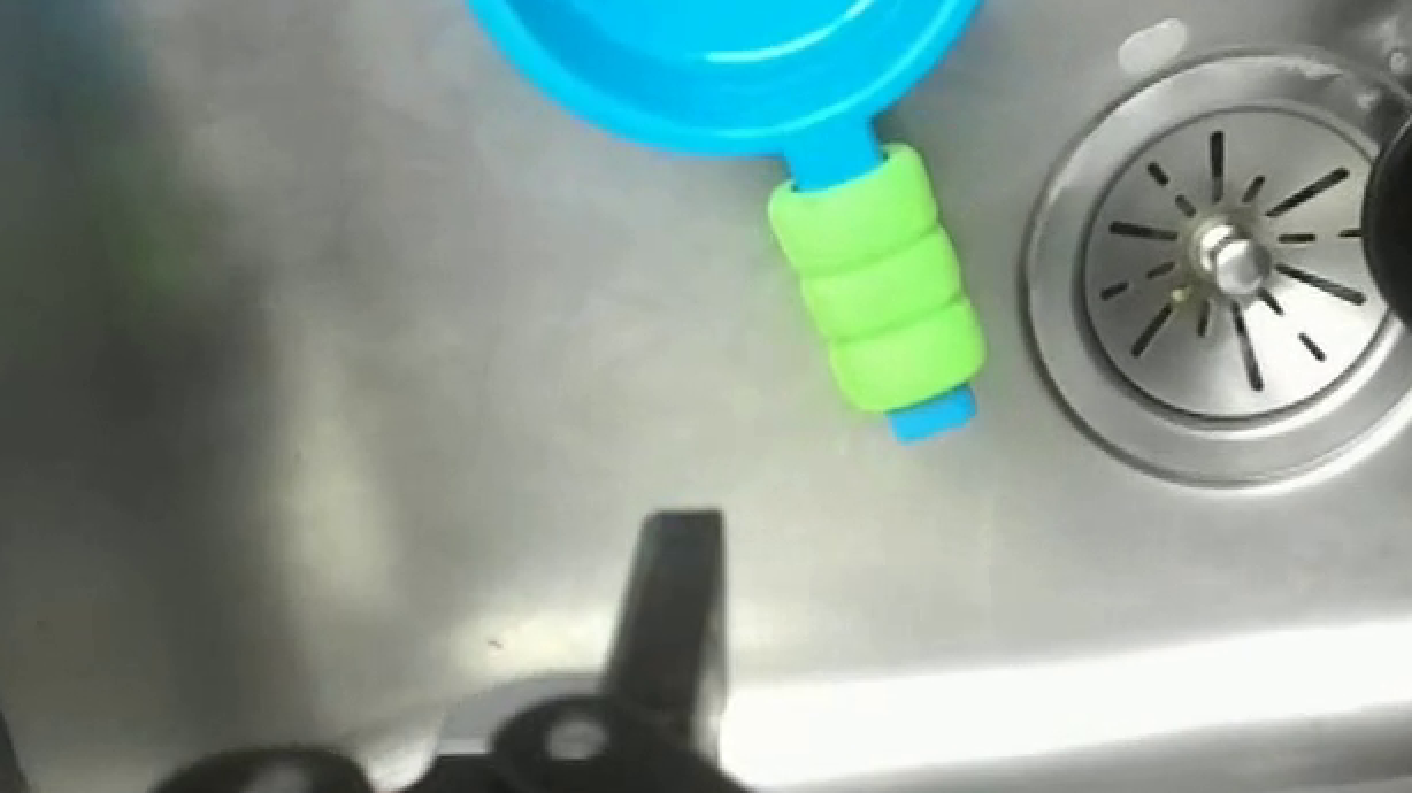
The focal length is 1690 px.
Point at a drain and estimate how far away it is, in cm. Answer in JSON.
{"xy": [1224, 348], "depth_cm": 42.8}
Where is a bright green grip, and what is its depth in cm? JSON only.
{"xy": [868, 244], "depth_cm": 37.1}
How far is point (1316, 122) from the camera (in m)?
0.408
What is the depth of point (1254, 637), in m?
0.460
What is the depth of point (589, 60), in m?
0.358
